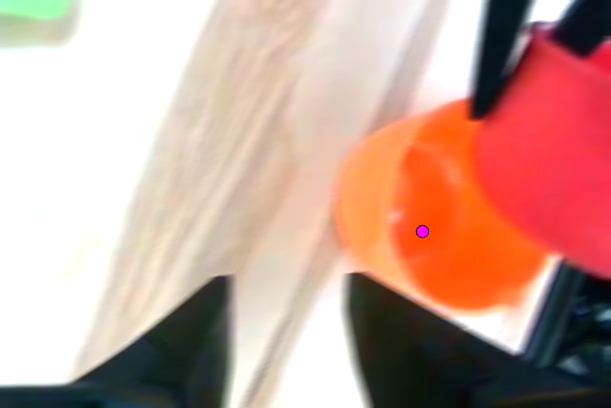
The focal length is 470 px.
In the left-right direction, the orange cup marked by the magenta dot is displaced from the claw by 79 mm to the right.
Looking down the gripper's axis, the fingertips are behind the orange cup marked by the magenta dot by 122 mm.
